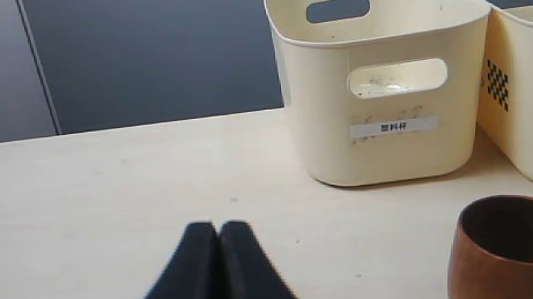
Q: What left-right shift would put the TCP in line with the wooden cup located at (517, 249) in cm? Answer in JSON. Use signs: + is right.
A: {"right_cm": 19.7}
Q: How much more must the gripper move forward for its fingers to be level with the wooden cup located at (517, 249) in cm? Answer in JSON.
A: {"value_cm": 21.7}
